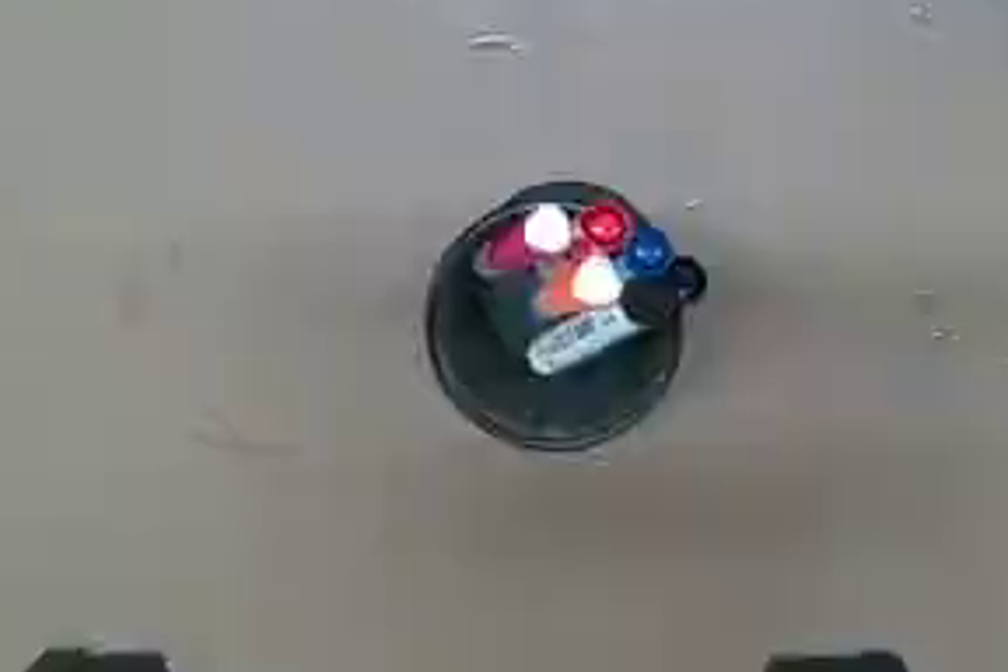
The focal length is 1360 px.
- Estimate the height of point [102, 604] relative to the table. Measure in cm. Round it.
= 0
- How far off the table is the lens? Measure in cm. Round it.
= 56
